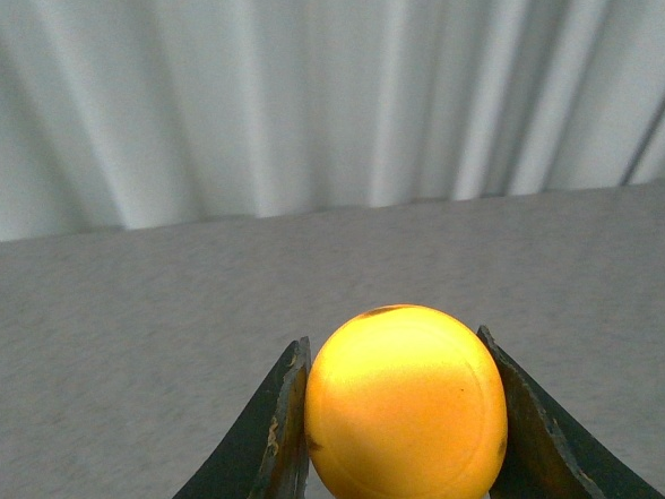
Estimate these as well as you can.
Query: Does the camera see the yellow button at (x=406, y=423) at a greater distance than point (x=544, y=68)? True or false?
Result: False.
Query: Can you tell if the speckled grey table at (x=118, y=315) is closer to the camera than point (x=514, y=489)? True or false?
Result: False.
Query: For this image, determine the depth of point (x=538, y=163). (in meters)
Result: 0.570 m.
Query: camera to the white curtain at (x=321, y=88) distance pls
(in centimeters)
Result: 49.0 cm.
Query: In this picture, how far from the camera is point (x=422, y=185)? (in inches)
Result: 23.5 in.
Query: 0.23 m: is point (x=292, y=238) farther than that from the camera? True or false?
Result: True.
